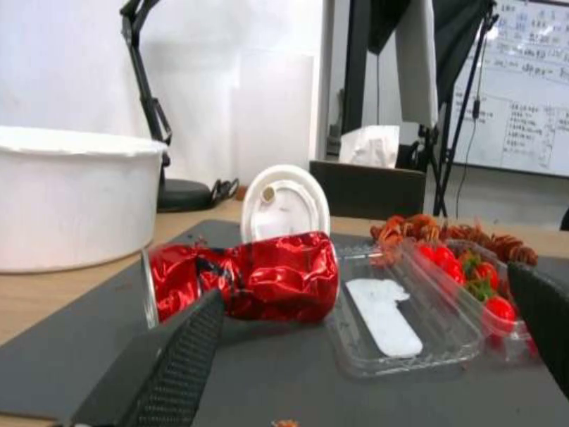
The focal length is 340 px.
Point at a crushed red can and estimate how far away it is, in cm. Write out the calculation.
Location: (277, 279)
Edge pixels: (146, 288), (337, 275)
Size in pixels = √((337 − 146)² + (288 − 275)²) = 191 px
Actual size ≈ 12.7 cm
Distance = focal length × actual size / size in pixels = 340 × 12.7 / 191 = 22.6 cm
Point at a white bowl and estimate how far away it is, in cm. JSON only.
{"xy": [78, 191], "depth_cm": 30.9}
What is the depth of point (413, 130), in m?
2.504
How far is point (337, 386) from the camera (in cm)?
20.7
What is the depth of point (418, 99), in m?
1.329
